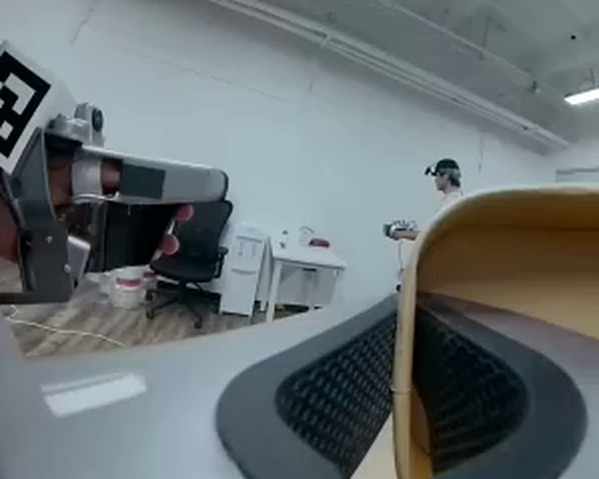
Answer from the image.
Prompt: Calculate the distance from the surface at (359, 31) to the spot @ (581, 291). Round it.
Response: 3.6 metres

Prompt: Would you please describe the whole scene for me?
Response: A gripper with dark, textured fingers is holding the edge of a tan object in the foreground, with another device bearing a black-and-white marker on the left. Behind them is a white-walled room with a black office chair, a small white table and a wood-look floor. A person wearing a dark cap stands in the background on the right.

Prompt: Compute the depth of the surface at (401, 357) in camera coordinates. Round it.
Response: 0.1 metres

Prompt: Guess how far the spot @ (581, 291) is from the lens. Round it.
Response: 0.1 metres

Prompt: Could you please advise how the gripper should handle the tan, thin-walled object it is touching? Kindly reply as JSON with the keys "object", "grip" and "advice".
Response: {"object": "tan thin-walled object", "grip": "gentle pinch on the wall", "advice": "Close the fingers slowly and avoid squeezing hard, so the wall does not bend or crease."}

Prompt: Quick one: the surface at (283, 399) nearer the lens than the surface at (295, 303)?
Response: yes

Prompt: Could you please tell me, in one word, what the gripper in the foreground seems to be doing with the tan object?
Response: Grasping

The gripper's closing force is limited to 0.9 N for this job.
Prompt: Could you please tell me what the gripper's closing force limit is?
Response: The gripper's closing force is limited to 0.9 N.

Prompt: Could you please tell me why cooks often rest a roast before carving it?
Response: Resting a roast lets its juices settle, so less liquid runs out when it is carved.

